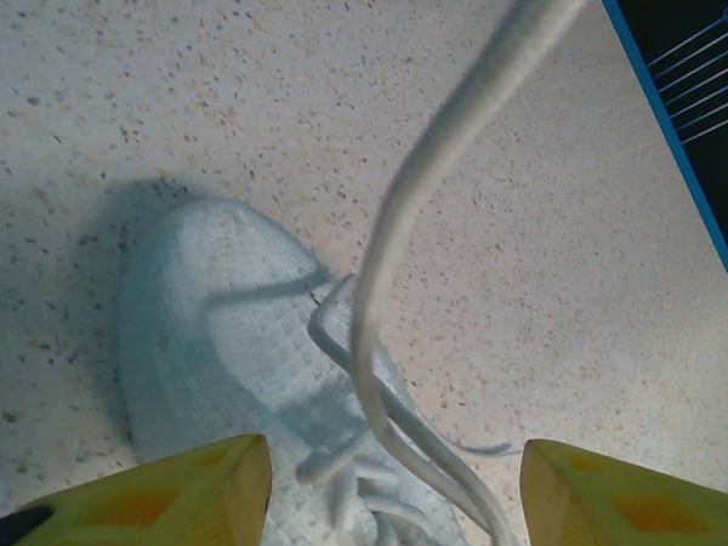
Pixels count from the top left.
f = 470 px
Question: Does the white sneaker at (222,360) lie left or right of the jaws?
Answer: left

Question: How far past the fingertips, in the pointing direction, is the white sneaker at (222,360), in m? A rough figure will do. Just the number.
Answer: 0.05

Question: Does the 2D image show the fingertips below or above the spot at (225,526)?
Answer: above

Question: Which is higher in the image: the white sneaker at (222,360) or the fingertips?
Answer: the white sneaker at (222,360)

